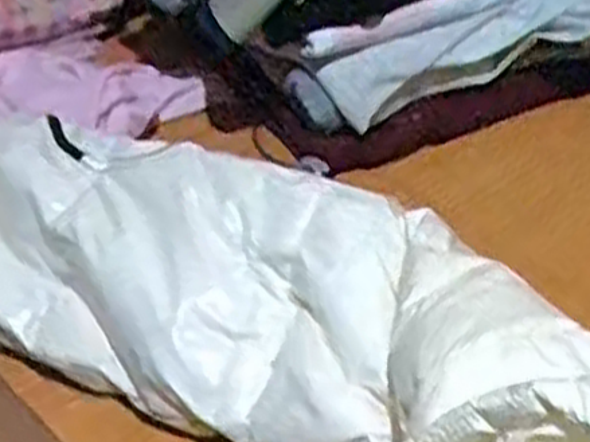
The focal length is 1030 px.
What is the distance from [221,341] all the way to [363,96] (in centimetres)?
24.8

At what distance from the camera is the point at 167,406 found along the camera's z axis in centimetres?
51.8

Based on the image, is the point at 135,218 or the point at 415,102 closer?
the point at 135,218

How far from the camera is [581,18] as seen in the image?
702 mm

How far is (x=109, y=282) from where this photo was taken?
54.4cm

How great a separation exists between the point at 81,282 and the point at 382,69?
0.248 m

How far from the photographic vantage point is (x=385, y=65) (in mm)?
678

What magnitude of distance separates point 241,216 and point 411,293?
110 millimetres

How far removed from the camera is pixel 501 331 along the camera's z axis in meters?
0.402

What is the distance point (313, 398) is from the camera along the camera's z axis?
45.2 cm

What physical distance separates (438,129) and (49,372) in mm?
304

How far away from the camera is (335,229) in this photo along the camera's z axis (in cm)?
50.3

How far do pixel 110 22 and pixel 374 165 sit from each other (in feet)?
0.955

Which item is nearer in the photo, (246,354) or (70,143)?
(246,354)

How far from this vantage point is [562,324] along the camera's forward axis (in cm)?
41.8

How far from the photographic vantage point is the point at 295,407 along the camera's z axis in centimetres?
46.5

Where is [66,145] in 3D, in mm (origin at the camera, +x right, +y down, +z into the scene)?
(-125, -41, 587)

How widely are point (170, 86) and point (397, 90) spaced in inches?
6.86

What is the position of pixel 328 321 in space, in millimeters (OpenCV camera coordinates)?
(16, 48, 486)

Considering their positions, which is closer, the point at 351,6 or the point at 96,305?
the point at 96,305

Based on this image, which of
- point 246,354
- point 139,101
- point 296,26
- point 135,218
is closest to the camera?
point 246,354

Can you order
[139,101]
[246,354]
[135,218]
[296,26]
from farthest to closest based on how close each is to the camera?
[139,101]
[296,26]
[135,218]
[246,354]

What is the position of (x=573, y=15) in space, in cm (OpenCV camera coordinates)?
(19.0, -14.1, 70.2)
